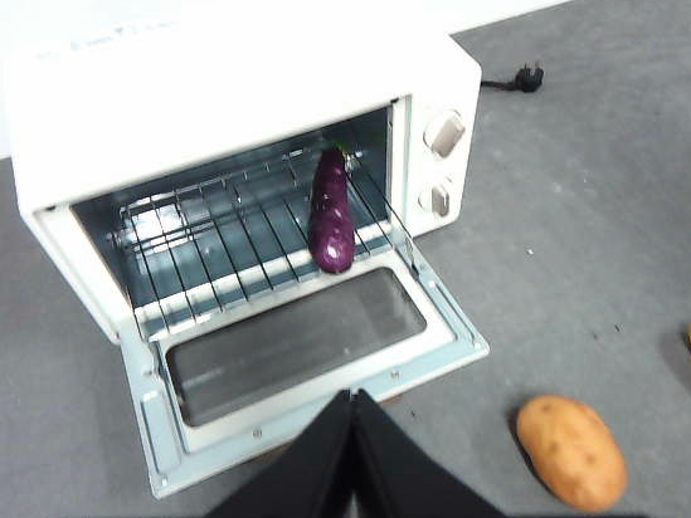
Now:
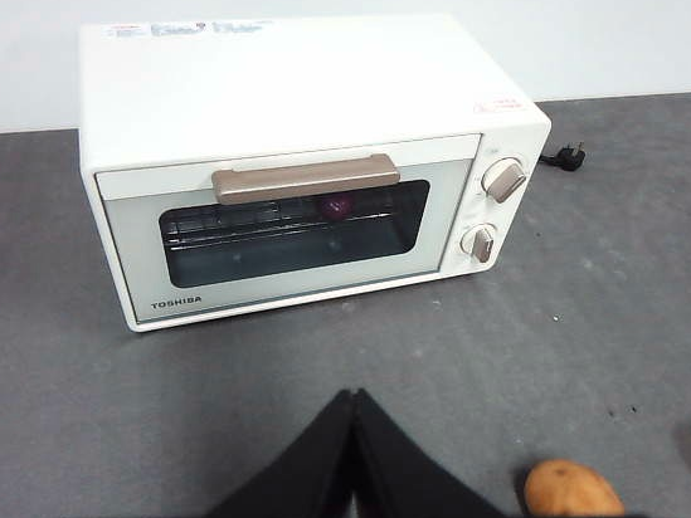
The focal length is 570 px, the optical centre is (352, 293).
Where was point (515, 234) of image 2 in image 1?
[482, 171]
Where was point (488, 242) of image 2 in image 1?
[444, 197]
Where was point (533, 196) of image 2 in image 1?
[495, 128]
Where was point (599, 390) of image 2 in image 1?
[580, 315]
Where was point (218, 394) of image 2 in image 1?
[214, 389]
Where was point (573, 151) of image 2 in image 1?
[530, 71]
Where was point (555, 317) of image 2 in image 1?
[530, 251]
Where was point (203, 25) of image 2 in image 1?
[121, 30]
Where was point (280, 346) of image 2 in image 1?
[265, 331]
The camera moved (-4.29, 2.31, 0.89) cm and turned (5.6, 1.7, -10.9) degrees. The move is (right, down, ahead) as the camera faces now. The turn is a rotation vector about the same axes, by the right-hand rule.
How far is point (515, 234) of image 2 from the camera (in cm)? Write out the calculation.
In image 1: (482, 171)
Lens distortion: small
With the camera's turn undone = (482, 171) rotated by (-5.6, -1.7, 10.9) degrees = (478, 253)
Disparity in x = 478 - 515 = -37 px
Pixels from centre = 478 - 352 = 126 px
Depth = (focal length * move right - pixels from centre * move ahead) / disparity = (570 * (-4.29) - 126 * 0.89) / (-37) = (-2445.3 - 112.14) / (-37) = -2557.44 / (-37) = 69.1 cm
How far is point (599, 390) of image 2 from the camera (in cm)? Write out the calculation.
In image 1: (580, 315)
Lens distortion: small
With the camera's turn undone = (580, 315) rotated by (-5.6, -1.7, 10.9) degrees = (550, 412)
Disparity in x = 550 - 599 = -49 px
Pixels from centre = 550 - 352 = 198 px
Depth = (focal length * move right - pixels from centre * move ahead) / disparity = (570 * (-4.29) - 198 * 0.89) / (-49) = (-2445.3 - 176.22) / (-49) = -2621.52 / (-49) = 53.5 cm
